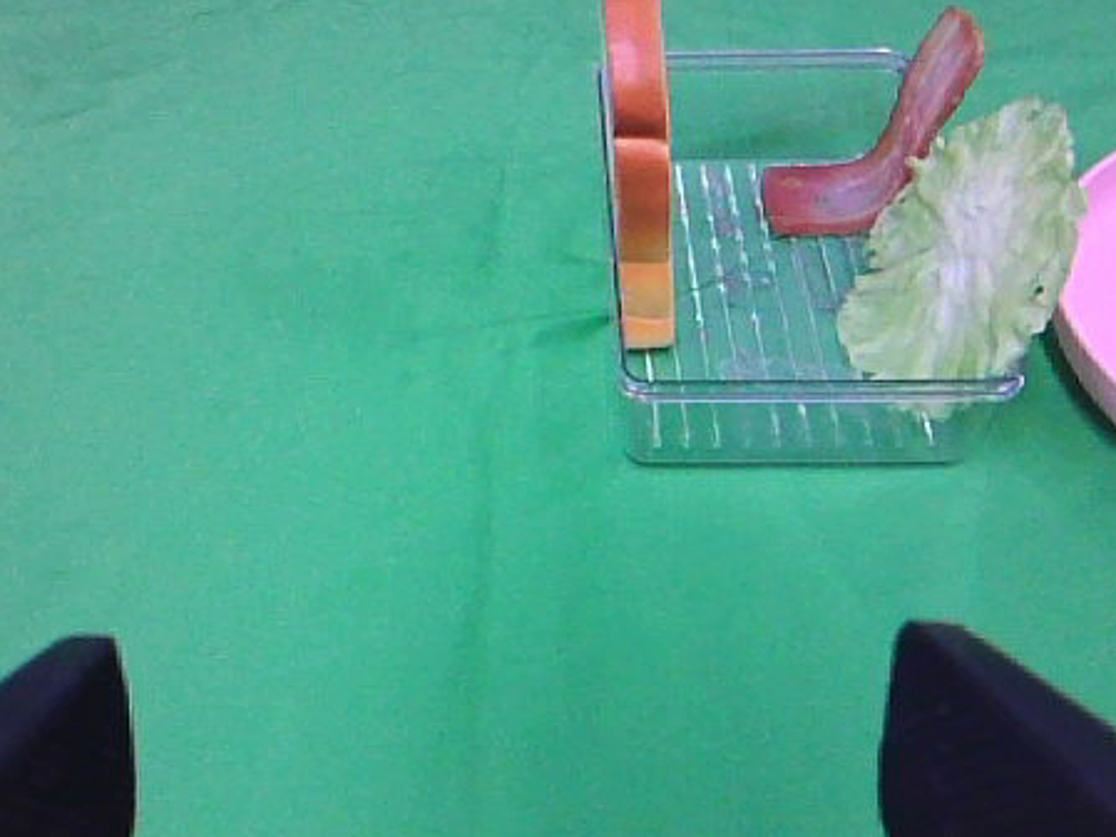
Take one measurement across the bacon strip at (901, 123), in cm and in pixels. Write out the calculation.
Real size ≈ 10.3 cm
Endpoints: (779, 232), (982, 52)
Size in the image = √((982 - 779)² + (232 - 52)²) = 271 px
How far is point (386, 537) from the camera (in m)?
0.42
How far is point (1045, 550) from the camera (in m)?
0.42
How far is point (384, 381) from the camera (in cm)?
47.1
